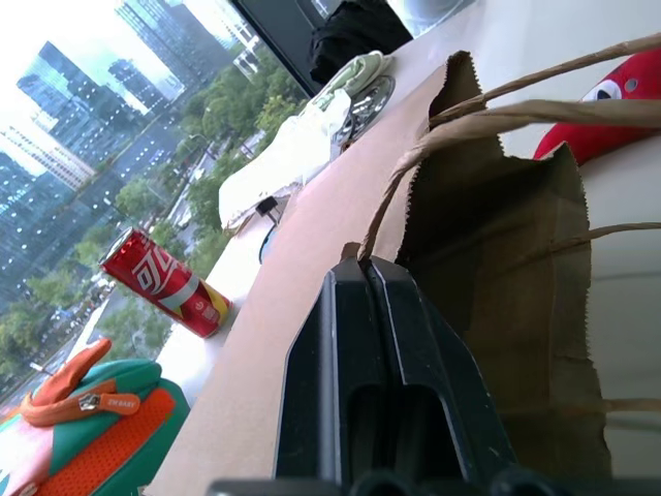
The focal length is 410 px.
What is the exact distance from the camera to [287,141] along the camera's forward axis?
61.6cm

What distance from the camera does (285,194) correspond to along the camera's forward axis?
1.881ft

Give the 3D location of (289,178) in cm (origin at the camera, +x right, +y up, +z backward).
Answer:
(-5.0, 10.3, -56.2)

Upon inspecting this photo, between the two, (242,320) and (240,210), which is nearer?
(242,320)

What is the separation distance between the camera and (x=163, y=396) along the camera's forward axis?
310 millimetres

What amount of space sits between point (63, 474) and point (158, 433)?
0.185ft

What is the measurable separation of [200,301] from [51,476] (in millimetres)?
237

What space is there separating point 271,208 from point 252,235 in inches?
2.81

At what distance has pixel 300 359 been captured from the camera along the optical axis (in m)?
0.065

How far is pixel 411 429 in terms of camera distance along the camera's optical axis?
6.2 cm

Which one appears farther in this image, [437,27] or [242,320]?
[437,27]

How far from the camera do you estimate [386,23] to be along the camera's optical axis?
894mm

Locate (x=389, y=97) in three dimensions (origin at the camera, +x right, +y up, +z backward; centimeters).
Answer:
(9.4, 22.9, -59.8)

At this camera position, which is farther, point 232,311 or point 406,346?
point 232,311

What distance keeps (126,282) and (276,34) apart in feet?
2.486

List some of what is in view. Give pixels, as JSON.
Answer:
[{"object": "twine handle", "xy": [454, 123]}]

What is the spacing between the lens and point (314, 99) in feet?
2.219

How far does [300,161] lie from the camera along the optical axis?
1.854ft
